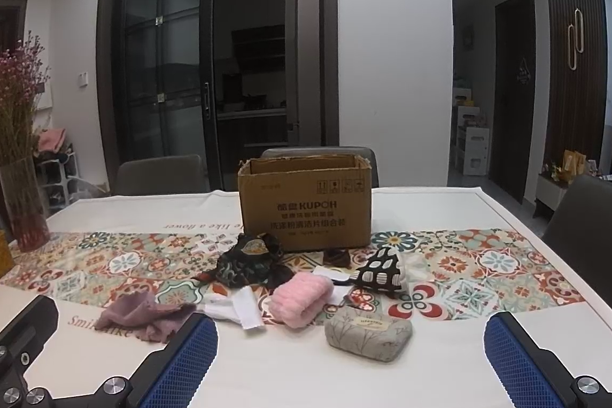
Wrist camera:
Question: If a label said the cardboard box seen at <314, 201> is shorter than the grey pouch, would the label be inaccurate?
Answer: yes

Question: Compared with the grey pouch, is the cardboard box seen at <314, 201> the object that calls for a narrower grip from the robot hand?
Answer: no

